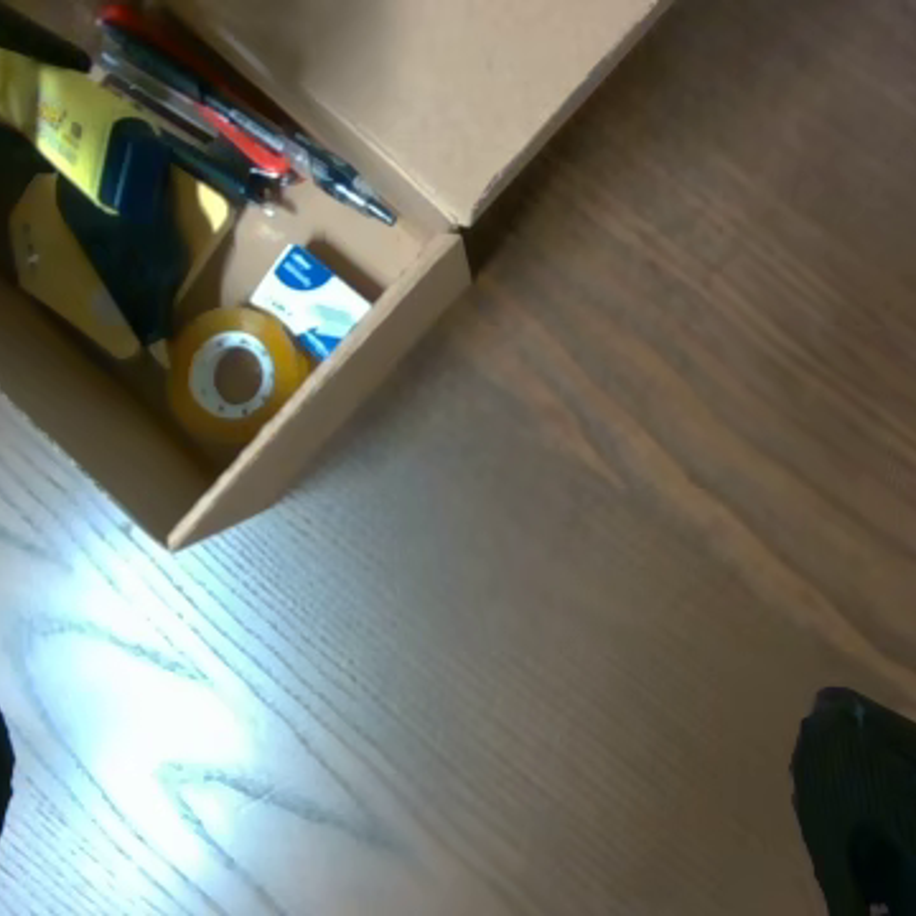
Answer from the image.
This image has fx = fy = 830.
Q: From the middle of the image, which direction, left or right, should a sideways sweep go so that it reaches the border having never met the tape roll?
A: right
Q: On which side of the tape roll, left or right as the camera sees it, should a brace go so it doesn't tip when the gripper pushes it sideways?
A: left
